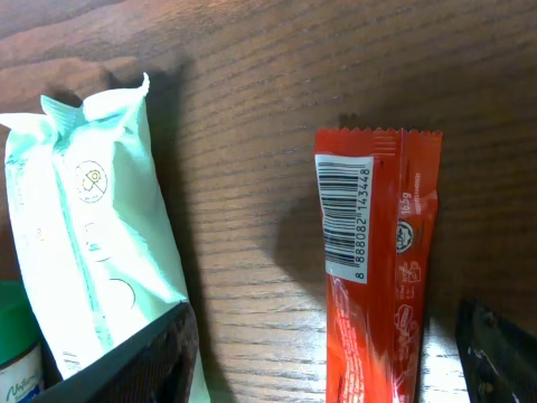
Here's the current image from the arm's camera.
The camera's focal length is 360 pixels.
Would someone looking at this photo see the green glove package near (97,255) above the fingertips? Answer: yes
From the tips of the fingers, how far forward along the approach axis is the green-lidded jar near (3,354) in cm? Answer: 3.6 centimeters
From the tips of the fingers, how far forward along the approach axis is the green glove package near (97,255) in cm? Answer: 2.3 centimeters
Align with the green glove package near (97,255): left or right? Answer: left
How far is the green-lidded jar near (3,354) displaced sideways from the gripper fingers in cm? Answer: 13.0 centimeters to the left
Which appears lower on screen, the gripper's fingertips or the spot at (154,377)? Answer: the spot at (154,377)
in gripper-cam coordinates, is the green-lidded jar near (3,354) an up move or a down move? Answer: down
